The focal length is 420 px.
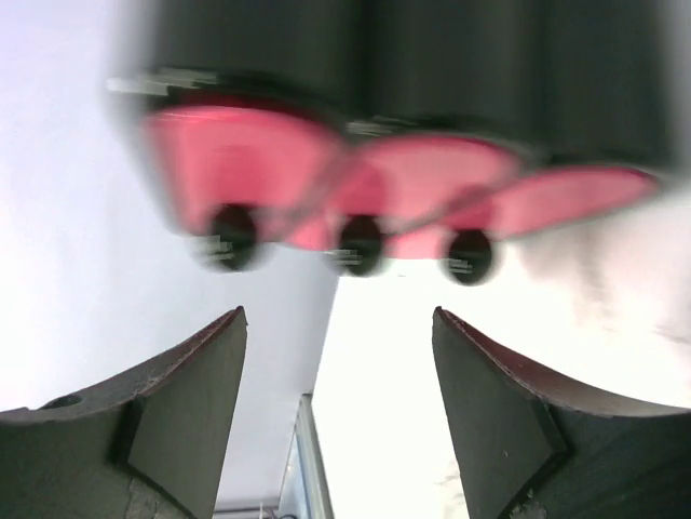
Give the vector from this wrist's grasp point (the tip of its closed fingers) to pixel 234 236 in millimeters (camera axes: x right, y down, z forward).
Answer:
(-44, -31, 28)

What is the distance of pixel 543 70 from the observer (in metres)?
0.122

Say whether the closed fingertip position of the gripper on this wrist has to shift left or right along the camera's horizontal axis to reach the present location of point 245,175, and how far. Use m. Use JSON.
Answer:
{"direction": "left", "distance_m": 0.031}

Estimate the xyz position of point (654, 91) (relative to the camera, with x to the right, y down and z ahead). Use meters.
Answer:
(0.099, -0.054, 0.133)

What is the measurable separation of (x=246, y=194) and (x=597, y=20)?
130mm

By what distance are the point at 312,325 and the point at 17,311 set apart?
396 mm

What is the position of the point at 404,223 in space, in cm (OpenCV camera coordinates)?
(2.8, -1.7, 19.6)

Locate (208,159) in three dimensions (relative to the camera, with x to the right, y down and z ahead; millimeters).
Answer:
(-42, -31, 130)

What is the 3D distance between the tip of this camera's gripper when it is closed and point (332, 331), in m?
0.447

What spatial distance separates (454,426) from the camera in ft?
0.403

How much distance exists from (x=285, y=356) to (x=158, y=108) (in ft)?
1.990

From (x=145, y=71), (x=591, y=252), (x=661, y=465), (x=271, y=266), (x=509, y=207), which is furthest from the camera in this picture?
(x=271, y=266)

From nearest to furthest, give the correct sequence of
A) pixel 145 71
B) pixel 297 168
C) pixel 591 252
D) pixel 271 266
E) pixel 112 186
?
pixel 145 71 → pixel 297 168 → pixel 591 252 → pixel 112 186 → pixel 271 266

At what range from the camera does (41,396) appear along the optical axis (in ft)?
2.013

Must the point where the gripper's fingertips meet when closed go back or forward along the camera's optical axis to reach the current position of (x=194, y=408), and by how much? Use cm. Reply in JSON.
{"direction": "back", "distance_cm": 5.1}

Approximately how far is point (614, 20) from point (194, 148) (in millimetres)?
137

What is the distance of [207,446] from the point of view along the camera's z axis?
0.349 feet

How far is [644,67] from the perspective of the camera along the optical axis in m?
0.133

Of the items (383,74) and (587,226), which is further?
(587,226)

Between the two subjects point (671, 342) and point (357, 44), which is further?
point (671, 342)

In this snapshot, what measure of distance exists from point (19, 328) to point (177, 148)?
594 mm

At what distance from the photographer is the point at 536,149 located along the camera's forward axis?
12.4 cm

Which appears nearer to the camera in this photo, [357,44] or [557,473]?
[557,473]

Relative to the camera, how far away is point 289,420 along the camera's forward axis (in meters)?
0.748

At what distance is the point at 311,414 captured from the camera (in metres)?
0.680

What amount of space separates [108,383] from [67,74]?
481mm

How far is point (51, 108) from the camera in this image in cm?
44.9
